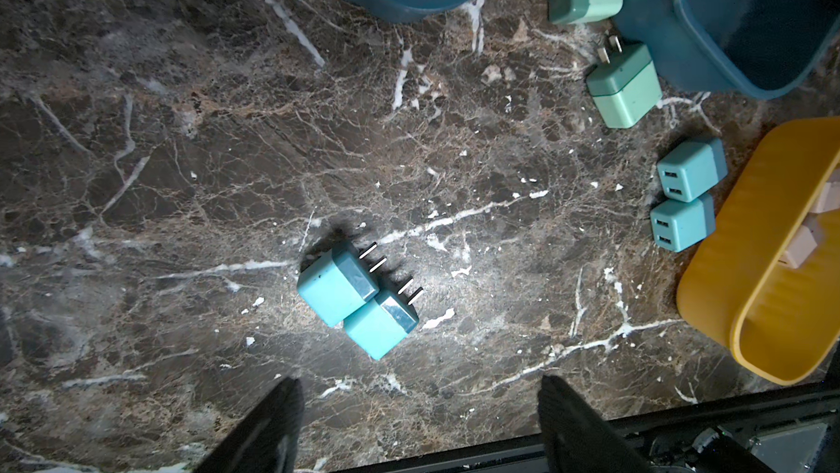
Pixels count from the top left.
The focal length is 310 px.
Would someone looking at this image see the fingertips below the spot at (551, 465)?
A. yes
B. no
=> B.
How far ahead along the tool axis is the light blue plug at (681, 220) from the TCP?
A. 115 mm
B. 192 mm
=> B.
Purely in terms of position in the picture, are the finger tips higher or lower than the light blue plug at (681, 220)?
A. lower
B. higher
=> A.
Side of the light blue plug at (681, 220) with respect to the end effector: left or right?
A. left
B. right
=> B.
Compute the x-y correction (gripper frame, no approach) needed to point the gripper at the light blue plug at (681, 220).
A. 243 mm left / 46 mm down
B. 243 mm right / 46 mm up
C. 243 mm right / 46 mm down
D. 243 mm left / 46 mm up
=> C.
